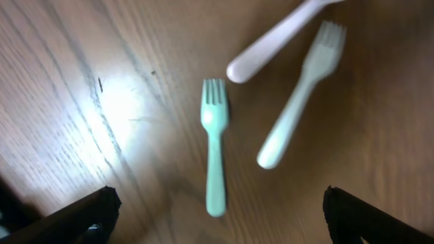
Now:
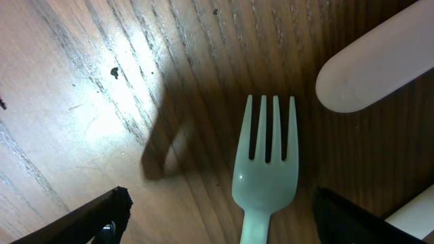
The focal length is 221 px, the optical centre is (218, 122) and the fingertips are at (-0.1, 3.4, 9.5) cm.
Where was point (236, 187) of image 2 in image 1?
[202, 118]
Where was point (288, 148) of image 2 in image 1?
[221, 98]
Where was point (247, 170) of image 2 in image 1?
[206, 109]
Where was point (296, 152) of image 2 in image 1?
[224, 99]
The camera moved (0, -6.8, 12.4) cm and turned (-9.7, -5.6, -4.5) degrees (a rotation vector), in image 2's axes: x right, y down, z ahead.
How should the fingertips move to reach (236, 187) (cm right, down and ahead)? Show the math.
In image 1: (202, 118)
Lens distortion: small
Corrected for the turn = (202, 118) rotated by (9.7, 5.6, 4.5) degrees = (225, 80)
Parallax in y = 80 − 187 = -107 px
Pixels from centre = 80 − 122 = -42 px
Depth = (focal length × move down − pixels from centre × move ahead) ÷ parallax = (221 × (-6.8) − (-42) × 12.4) ÷ (-107) = (-1502.8 − (-520.8)) ÷ (-107) = -982 ÷ (-107) = 9.2 cm
Right of the camera = (x − centre x) × depth ÷ focal length = (236 − 218) × 9.2 ÷ 221 = 0.7 cm
Down from the camera = (y − centre y) × depth ÷ focal length = (187 − 122) × 9.2 ÷ 221 = 2.7 cm
Offset = (right, down, depth) − fingertips = (0.7, 2.7, 9.2) − (-0.1, 3.4, 9.5) = (0.8, -0.7, -0.3) cm
If I closed now, would that point be between the fingertips? yes
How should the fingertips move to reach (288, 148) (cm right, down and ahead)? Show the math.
In image 1: (221, 98)
Lens distortion: small
Corrected for the turn = (221, 98) rotated by (9.7, 5.6, 4.5) degrees = (247, 60)
Parallax in y = 60 − 148 = -88 px
Pixels from centre = 60 − 122 = -62 px
Depth = (focal length × move down − pixels from centre × move ahead) ÷ parallax = (221 × (-6.8) − (-62) × 12.4) ÷ (-88) = (-1502.8 − (-768.8)) ÷ (-88) = -734 ÷ (-88) = 8.3 cm
Right of the camera = (x − centre x) × depth ÷ focal length = (288 − 218) × 8.3 ÷ 221 = 2.6 cm
Down from the camera = (y − centre y) × depth ÷ focal length = (148 − 122) × 8.3 ÷ 221 = 1.0 cm
Offset = (right, down, depth) − fingertips = (2.6, 1.0, 8.3) − (-0.1, 3.4, 9.5) = (2.7, -2.4, -1.2) cm
If I closed now, would that point be between the fingertips? no
